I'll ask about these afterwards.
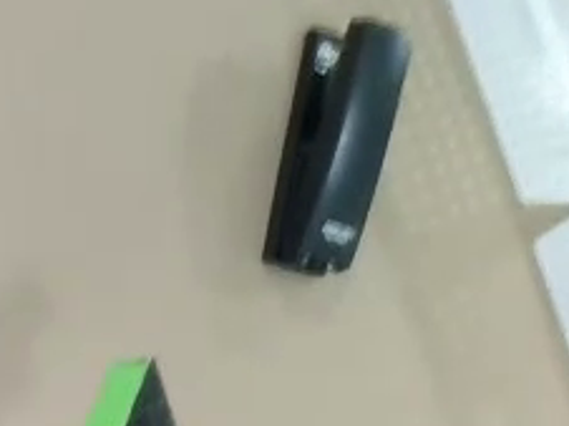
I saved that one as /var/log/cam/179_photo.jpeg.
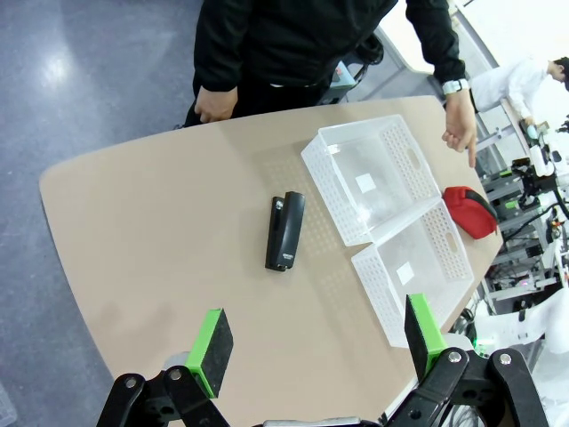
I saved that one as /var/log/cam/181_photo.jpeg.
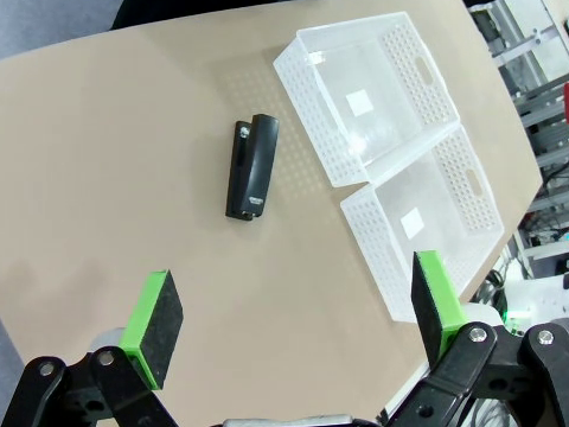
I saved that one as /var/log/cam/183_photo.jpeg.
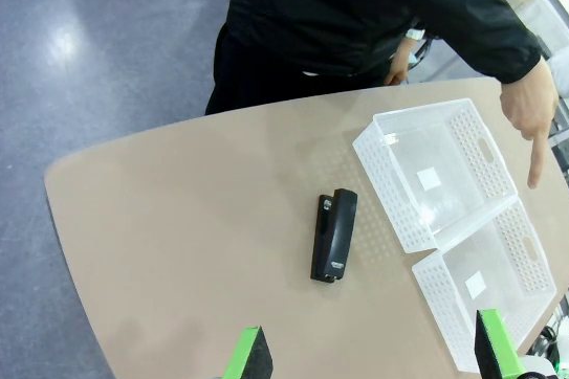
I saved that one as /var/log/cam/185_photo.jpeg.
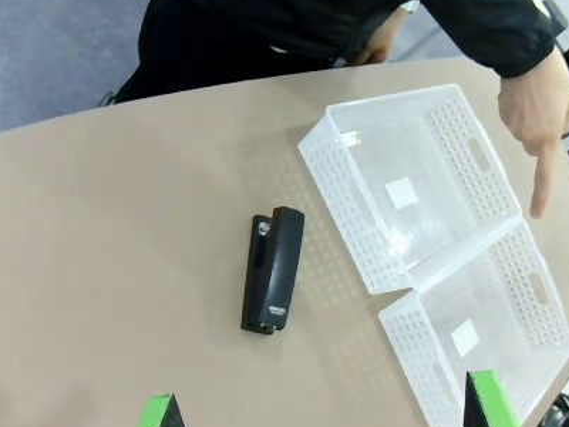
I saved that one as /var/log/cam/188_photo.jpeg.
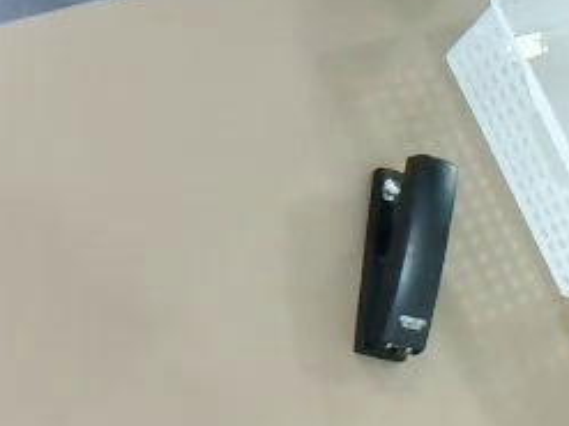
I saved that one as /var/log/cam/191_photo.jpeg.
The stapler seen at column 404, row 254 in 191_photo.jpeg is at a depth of 18.2 inches.
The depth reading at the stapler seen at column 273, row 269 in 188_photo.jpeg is 18.1 inches.
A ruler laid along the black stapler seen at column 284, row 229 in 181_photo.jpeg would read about 4.6 inches.
